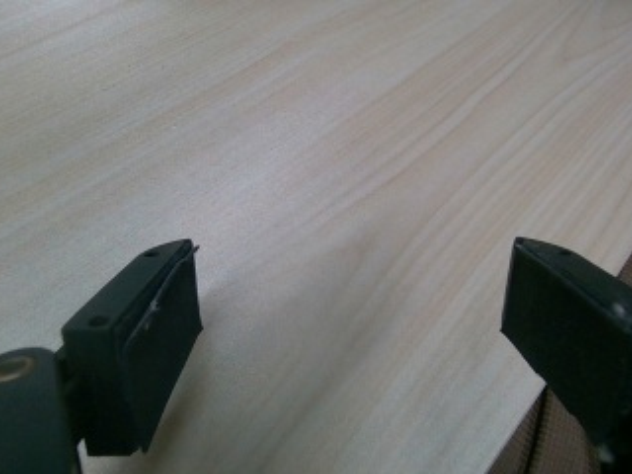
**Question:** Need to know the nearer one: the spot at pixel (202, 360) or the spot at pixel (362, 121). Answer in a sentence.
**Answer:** In this photo, of the spot at pixel (202, 360) and the spot at pixel (362, 121), the one closer to the camera is the spot at pixel (202, 360).

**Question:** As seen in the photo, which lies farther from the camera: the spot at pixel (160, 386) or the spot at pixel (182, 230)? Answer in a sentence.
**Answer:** Of the spot at pixel (160, 386) and the spot at pixel (182, 230), the one farther from the camera is the spot at pixel (182, 230).

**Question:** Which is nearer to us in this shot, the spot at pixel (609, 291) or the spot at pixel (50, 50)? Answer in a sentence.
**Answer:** Of the spot at pixel (609, 291) and the spot at pixel (50, 50), the lower depth value goes to the spot at pixel (609, 291).

